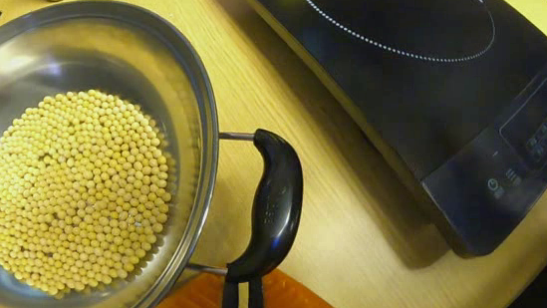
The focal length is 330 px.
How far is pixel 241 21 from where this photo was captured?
0.285 m

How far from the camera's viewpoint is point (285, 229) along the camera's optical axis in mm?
118

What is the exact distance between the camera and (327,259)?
19.3 centimetres

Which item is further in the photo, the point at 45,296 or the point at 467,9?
the point at 467,9

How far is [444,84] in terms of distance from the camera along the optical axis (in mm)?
197

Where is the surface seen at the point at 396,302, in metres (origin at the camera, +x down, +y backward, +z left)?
(0.112, -0.179, -0.083)

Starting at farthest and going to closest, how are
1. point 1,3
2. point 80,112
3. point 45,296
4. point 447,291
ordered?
point 1,3
point 80,112
point 447,291
point 45,296

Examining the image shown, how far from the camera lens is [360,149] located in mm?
228

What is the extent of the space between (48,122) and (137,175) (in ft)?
0.326

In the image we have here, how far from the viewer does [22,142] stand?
0.650ft

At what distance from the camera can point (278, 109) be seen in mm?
242

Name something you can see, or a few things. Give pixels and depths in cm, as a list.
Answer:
- pot [51, 174]: 19.3 cm

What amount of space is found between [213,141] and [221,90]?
12.0cm

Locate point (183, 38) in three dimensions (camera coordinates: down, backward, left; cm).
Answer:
(-7.4, -16.4, 5.0)

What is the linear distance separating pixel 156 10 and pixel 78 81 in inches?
5.54

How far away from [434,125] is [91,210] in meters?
0.231

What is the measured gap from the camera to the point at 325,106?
244 mm

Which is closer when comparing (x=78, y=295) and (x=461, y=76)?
(x=78, y=295)
